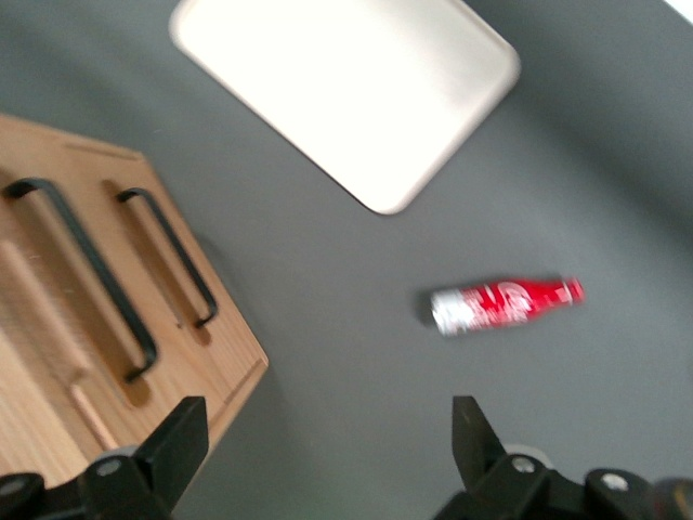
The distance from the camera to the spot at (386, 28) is 519 mm.
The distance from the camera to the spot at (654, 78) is 512 mm.
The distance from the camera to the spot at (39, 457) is 248 mm.
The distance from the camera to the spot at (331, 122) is 539 mm.
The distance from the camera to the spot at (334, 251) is 563 mm.
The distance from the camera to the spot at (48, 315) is 276 mm.
